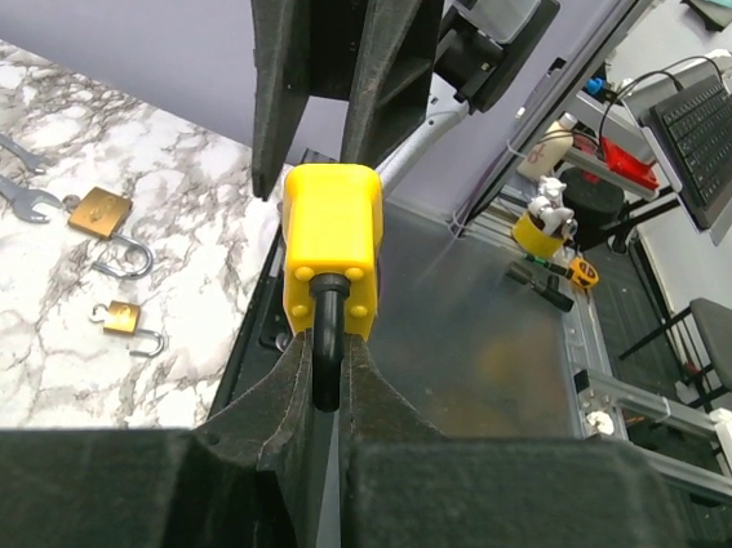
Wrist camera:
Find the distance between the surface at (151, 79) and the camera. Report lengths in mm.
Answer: 802 mm.
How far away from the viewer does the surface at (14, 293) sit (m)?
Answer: 0.526 m.
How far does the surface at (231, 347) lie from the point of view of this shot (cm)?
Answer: 59.6 cm.
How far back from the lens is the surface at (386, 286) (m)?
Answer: 0.763 m.
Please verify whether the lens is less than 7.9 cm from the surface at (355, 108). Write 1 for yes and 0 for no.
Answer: 0
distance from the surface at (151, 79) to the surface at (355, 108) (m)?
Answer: 0.765 m.
